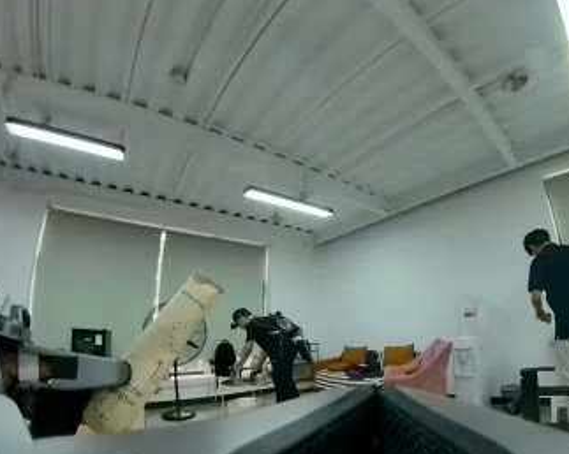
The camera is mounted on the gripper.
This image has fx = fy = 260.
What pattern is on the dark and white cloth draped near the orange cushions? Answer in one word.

Striped

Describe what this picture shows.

Two people in dark tops are in a white-walled room with a corrugated ceiling, a standing fan, seats with orange cushions and a water dispenser.

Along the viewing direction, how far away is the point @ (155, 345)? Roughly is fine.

0.3 m

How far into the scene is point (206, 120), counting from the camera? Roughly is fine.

2.5 m

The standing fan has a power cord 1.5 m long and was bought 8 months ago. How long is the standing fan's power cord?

The standing fan's power cord is 1.5 m long.

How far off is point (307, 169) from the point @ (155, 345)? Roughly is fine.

2.9 m

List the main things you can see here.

People, fan, lights, cushions, water dispenser, window blinds

